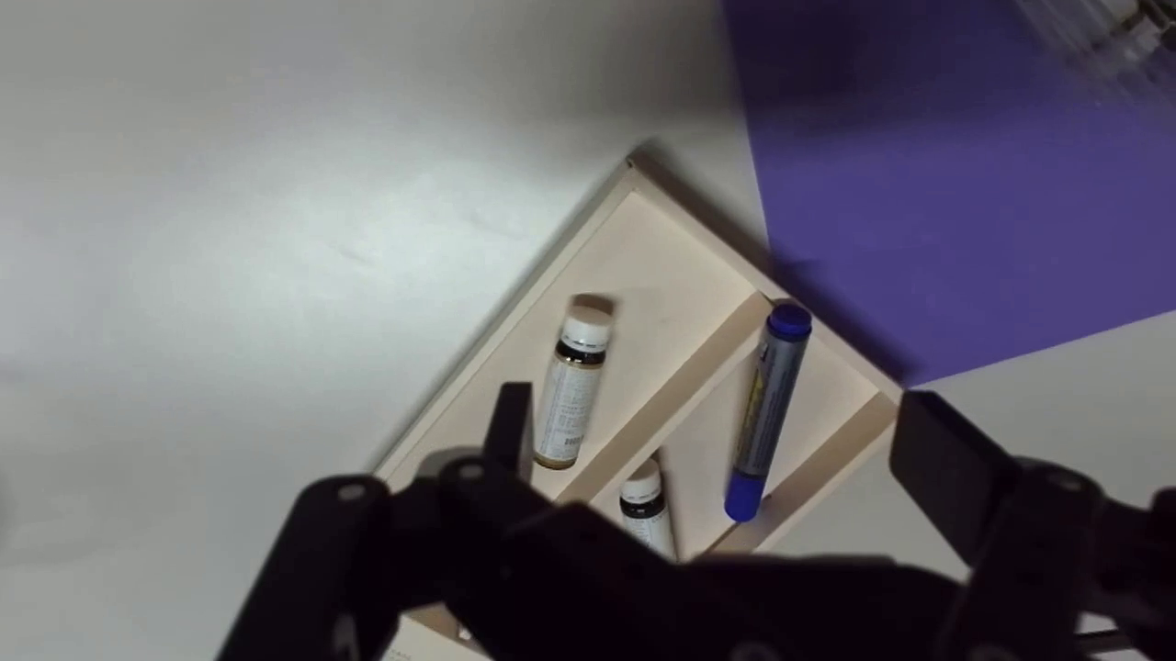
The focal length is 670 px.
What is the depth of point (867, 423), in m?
0.341
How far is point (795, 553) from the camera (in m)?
0.387
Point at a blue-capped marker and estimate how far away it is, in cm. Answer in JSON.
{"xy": [790, 319], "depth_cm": 29.9}
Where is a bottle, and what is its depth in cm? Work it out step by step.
Pixel: (577, 361)
Opposite edges: (549, 468), (591, 307)
Span in the image = sqrt((591 - 549)**2 + (468 - 307)**2) = 166 px
True span ~ 8.1 cm
Distance from the camera = focal length * true span / span in the image = 670 * 8.1 / 166 = 32.7 cm
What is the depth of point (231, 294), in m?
0.304
